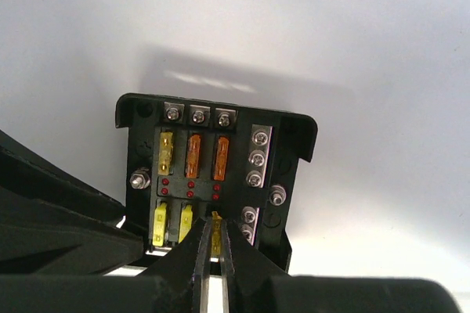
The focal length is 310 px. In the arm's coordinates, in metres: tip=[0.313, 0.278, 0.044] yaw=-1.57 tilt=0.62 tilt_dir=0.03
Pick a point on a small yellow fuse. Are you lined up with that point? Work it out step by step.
Small yellow fuse: at (216, 220)
Going straight down, the gripper lands at: (209, 224)
Error right in the picture ≈ 0.003 m
Error up in the picture ≈ 0.003 m
Picture right, in the arm's axes = (cos(yaw), sin(yaw)) = (cos(-1.57), sin(-1.57)) = (0.001, -1.000)
Picture up, in the arm's axes = (-sin(yaw), cos(yaw)) = (1.000, 0.001)
Move = error right · picture right + error up · picture up = 0.003 · (0.001, -1.000) + 0.003 · (1.000, 0.001) = (0.003, -0.003) m
Target = tip + move = (0.313, 0.278) + (0.003, -0.003) = (0.316, 0.275) m
Distance to move = √(0.003² + (-0.003)²) = 0.004 m
Lined up (within 0.02 m)? 0.004 < 0.02, so yes
